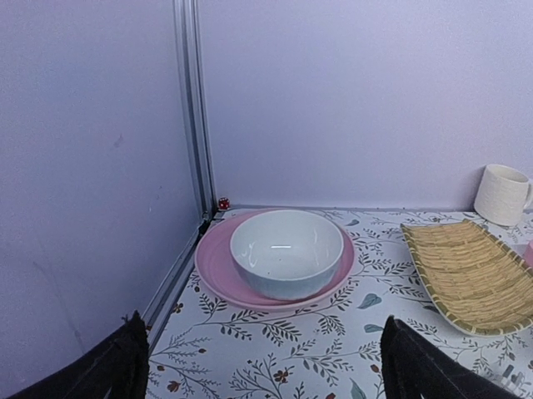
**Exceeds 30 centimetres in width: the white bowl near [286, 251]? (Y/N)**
N.

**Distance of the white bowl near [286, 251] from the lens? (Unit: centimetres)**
32.4 centimetres or so.

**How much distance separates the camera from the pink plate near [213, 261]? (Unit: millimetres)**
I'd estimate 335 millimetres.

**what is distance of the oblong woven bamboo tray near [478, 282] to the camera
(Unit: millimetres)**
Maybe 272 millimetres.

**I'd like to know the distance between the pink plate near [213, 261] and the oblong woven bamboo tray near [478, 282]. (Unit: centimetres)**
Approximately 33.5 centimetres.

